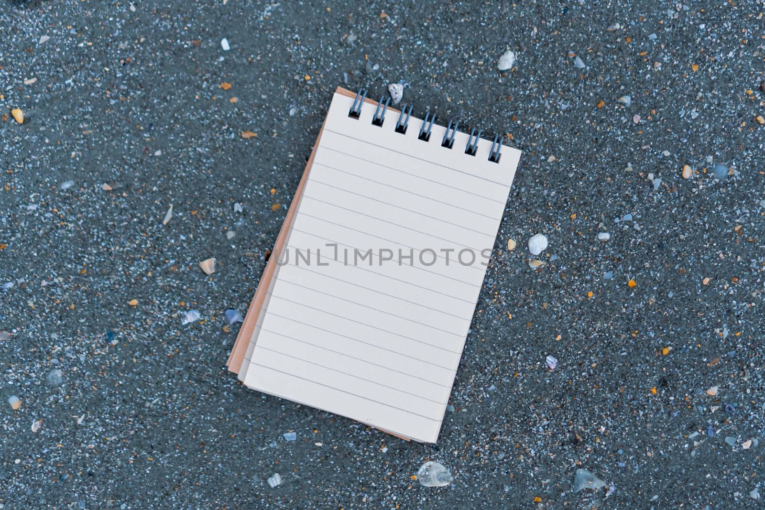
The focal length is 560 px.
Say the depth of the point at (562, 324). 20.3 cm
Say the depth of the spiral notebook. 19.2 cm
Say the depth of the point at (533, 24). 19.6 cm
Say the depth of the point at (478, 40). 19.6 cm
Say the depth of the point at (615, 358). 20.5 cm
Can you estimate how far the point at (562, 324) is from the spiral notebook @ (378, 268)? 7.1 cm
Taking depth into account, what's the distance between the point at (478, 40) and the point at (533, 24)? 2.0 cm
